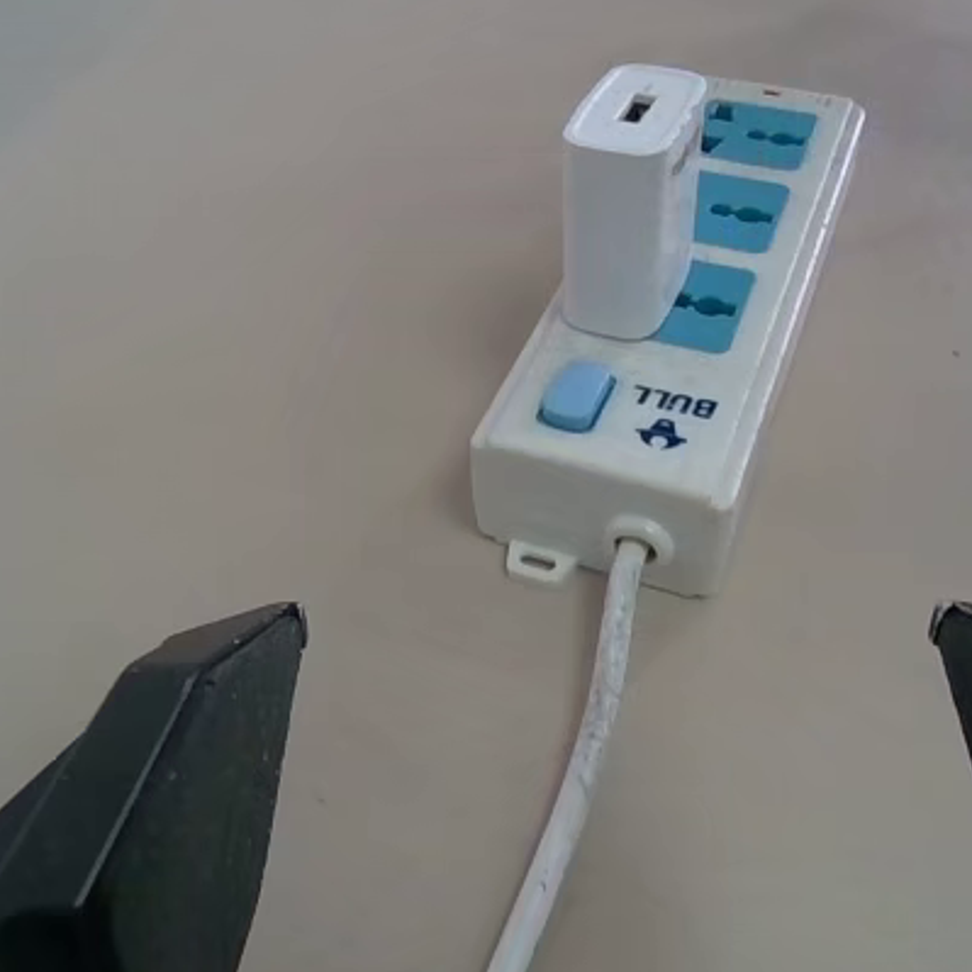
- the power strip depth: 195 mm
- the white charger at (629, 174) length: 56 mm
